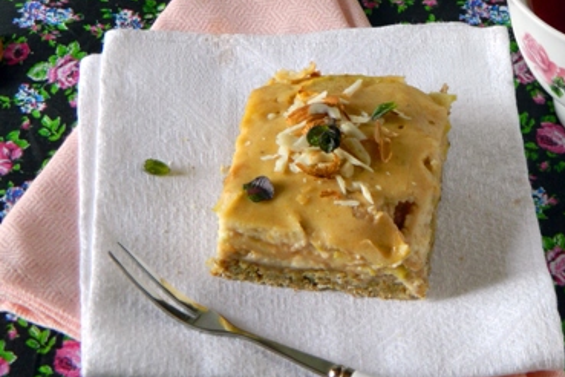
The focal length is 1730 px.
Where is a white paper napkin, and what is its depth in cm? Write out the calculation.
Location: (333, 327)
Edges: (84, 175), (539, 253)
Size in the image = √((539 − 84)² + (253 − 175)²) = 462 px
Real size ≈ 16.8 cm
Depth = focal length × real size / size in the image = 1730 × 16.8 / 462 = 62.9 cm
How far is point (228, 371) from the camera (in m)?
0.588
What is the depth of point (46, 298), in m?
0.611
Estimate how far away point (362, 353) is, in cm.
59.4
